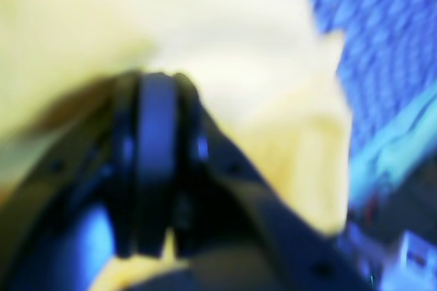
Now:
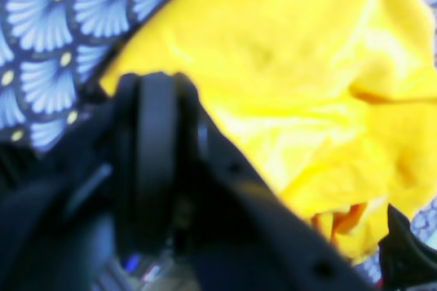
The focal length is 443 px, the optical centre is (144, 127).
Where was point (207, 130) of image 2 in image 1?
on the gripper
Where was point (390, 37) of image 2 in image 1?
[213, 42]
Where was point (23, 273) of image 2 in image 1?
on the gripper
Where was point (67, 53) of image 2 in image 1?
out of view
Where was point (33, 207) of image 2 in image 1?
on the gripper
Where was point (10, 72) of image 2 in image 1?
out of view
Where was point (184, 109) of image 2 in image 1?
on the gripper
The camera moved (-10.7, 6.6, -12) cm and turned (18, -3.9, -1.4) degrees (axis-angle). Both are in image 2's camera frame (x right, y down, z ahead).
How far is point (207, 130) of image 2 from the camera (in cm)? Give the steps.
In image 1: it moves with the camera, so can't triangulate
Estimated depth ≈ 9.9 cm
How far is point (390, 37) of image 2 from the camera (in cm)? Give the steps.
In image 1: (213, 42)
Lens distortion: small
Corrected for the turn = (213, 42) rotated by (-18, 3.9, 1.4) degrees = (244, 184)
Shift in y = 184 − 37 = 147 px
Pixels from centre = 184 − 127 = 57 px
Depth = (focal length × move down − pixels from centre × move ahead) ÷ shift = (443 × 6.6 − 57 × (-12)) ÷ 147 = (2923.8 − (-684)) ÷ 147 = 3607.8 ÷ 147 = 24.5 cm
